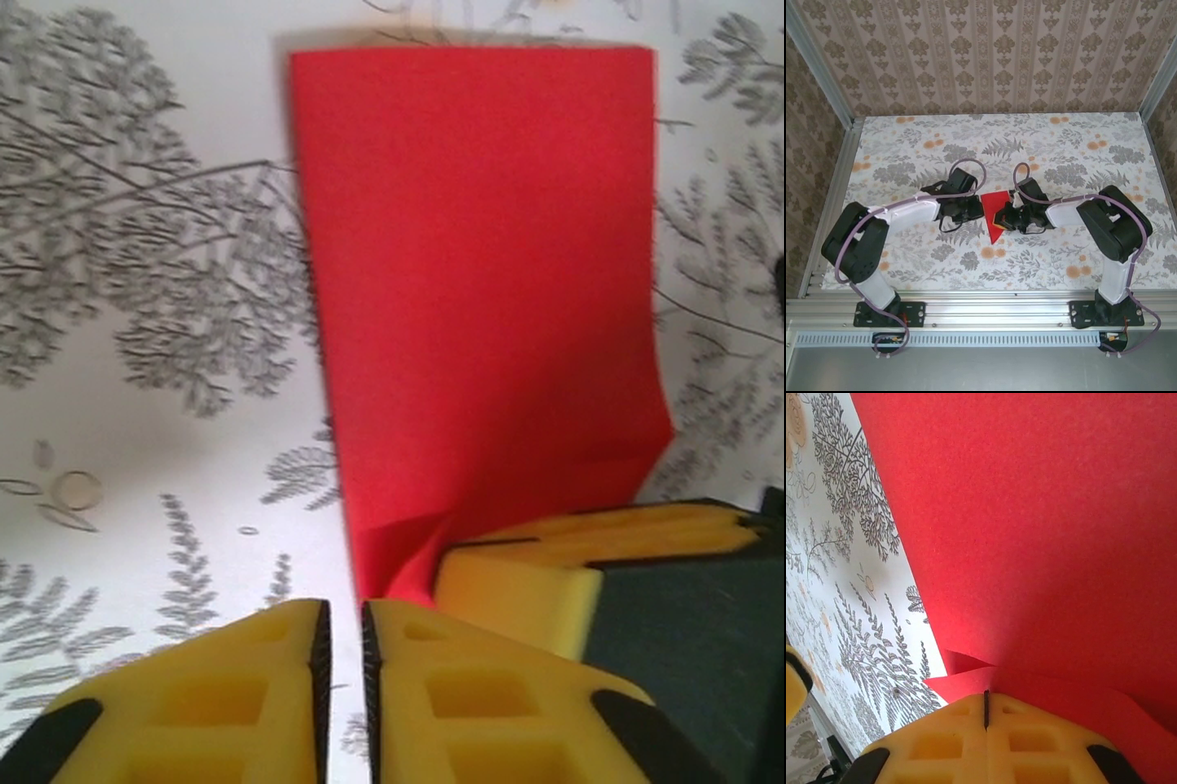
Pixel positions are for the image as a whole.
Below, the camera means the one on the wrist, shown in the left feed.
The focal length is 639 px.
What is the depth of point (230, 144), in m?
0.112
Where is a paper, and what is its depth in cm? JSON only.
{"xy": [477, 277], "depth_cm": 13.8}
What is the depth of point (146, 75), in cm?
10.4
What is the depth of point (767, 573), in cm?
10.8
